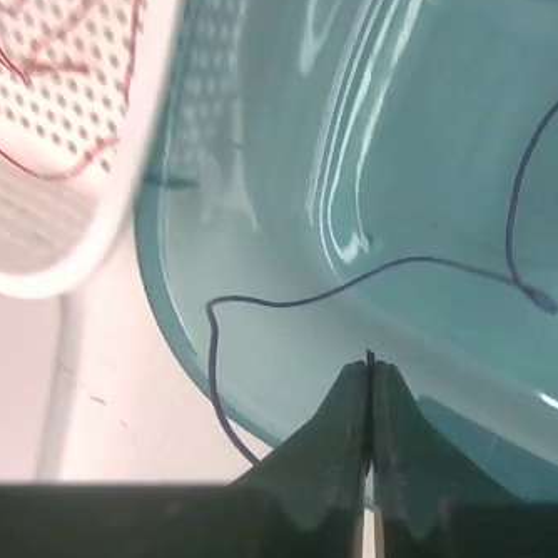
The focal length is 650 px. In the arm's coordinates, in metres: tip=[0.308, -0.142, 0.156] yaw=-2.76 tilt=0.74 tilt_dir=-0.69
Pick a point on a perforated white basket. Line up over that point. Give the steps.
Perforated white basket: at (9, 24)
Spot straight below the gripper: (507, 270)
Error right in the picture: about -0.262 m
Error up in the picture: about 0.115 m
Picture right, in the arm's axes = (cos(yaw), sin(yaw)) = (cos(-2.76), sin(-2.76)) = (-0.928, -0.372)
Picture up, in the arm's axes = (-sin(yaw), cos(yaw)) = (0.372, -0.928)
Move = error right * picture right + error up * picture up = -0.262 * (-0.928, -0.372) + 0.115 * (0.372, -0.928) = (0.286, -0.009) m
New position = tip + move = (0.308, -0.142) + (0.286, -0.009) = (0.594, -0.151) m
Length of the move = sqrt(0.286^2 + (-0.009)^2) = 0.286 m
Lined up to begin with (within 0.02 m)? 0.286 >= 0.02, so no
